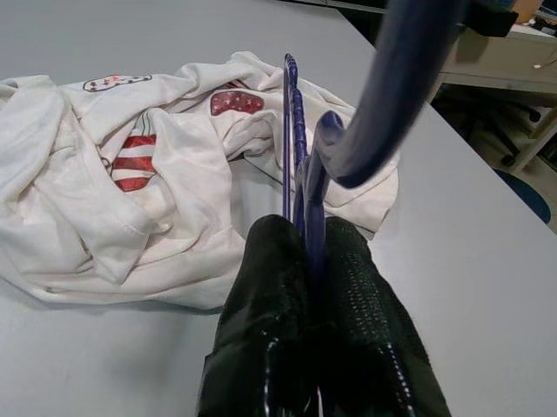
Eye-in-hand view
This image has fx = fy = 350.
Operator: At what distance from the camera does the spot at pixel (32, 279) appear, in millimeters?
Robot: 178 mm
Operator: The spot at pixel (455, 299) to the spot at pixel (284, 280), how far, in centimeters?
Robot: 21.7 cm
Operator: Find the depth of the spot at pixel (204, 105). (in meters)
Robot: 0.303 m
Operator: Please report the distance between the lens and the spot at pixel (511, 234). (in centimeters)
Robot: 30.3 cm
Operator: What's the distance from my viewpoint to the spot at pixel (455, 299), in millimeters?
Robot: 238 mm
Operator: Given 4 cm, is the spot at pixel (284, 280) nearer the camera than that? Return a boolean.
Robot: false
